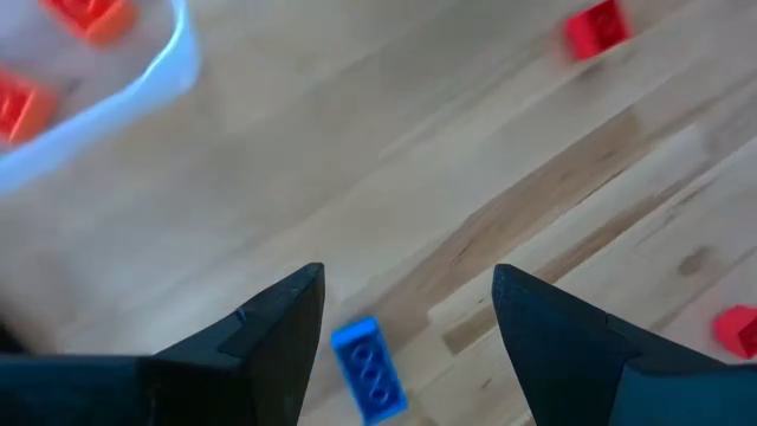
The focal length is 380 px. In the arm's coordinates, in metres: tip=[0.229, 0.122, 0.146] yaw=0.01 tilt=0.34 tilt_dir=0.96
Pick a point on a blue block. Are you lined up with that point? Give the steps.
Blue block: at (358, 344)
Going straight down, the gripper lands at: (351, 227)
Offset right in the image: about 0.002 m
Offset up in the image: about -0.077 m
Image right, in the arm's axes = (cos(yaw), sin(yaw)) = (cos(0.01), sin(0.01)) = (1.000, 0.010)
Image up, in the arm's axes = (-sin(yaw), cos(yaw)) = (-0.010, 1.000)
Move = offset right * image right + offset up * image up = 0.002 * (1.000, 0.010) + (-0.077) * (-0.010, 1.000) = (0.003, -0.077) m
Target = tip + move = (0.229, 0.122) + (0.003, -0.077) = (0.232, 0.045) m
Length of the move = sqrt(0.003^2 + (-0.077)^2) = 0.077 m
Lined up (within 0.02 m)? 0.077 >= 0.02, so no
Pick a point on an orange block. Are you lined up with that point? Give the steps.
Orange block: at (98, 19)
Going straight down, the gripper lands at: (351, 227)
Offset right in the image: about -0.141 m
Offset up in the image: about 0.119 m
Image right, in the arm's axes = (cos(yaw), sin(yaw)) = (cos(0.01), sin(0.01)) = (1.000, 0.010)
Image up, in the arm's axes = (-sin(yaw), cos(yaw)) = (-0.010, 1.000)
Move = offset right * image right + offset up * image up = -0.141 * (1.000, 0.010) + 0.119 * (-0.010, 1.000) = (-0.142, 0.118) m
Target = tip + move = (0.229, 0.122) + (-0.142, 0.118) = (0.087, 0.240) m
Length of the move = sqrt((-0.142)^2 + 0.118^2) = 0.185 m
Lined up (within 0.02 m)? 0.185 >= 0.02, so no
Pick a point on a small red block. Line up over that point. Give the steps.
Small red block: at (735, 324)
Going straight down, the gripper lands at: (351, 227)
Offset right in the image: about 0.325 m
Offset up in the image: about -0.089 m
Image right, in the arm's axes = (cos(yaw), sin(yaw)) = (cos(0.01), sin(0.01)) = (1.000, 0.010)
Image up, in the arm's axes = (-sin(yaw), cos(yaw)) = (-0.010, 1.000)
Move = offset right * image right + offset up * image up = 0.325 * (1.000, 0.010) + (-0.089) * (-0.010, 1.000) = (0.326, -0.086) m
Target = tip + move = (0.229, 0.122) + (0.326, -0.086) = (0.555, 0.036) m
Length of the move = sqrt(0.326^2 + (-0.086)^2) = 0.337 m
Lined up already (within 0.02 m)? 0.337 >= 0.02, so no
